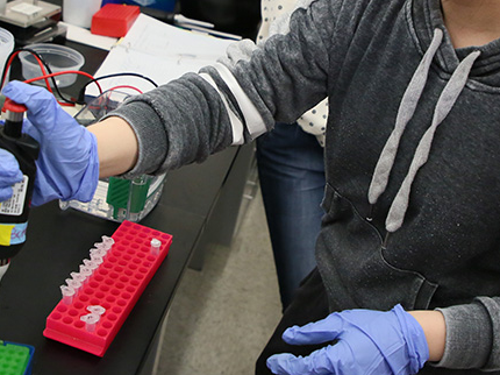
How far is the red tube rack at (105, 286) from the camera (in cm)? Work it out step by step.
Edge pixels: (143, 226), (67, 346)
Real span ≈ 20.0 cm
Apparent span = sqrt((143 - 67)^2 + (346 - 226)^2) = 142 px
Focal length ≈ 660 px
Distance from the camera = focal length * real span / apparent span = 660 * 20.0 / 142 = 93.0 cm
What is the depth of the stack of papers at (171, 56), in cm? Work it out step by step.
Edge pixels: (102, 90), (225, 39)
Real span ≈ 34.1 cm
Apparent span = sqrt((225 - 102)^2 + (90 - 39)^2) = 133 px
Distance from the camera = focal length * real span / apparent span = 660 * 34.1 / 133 = 169.2 cm
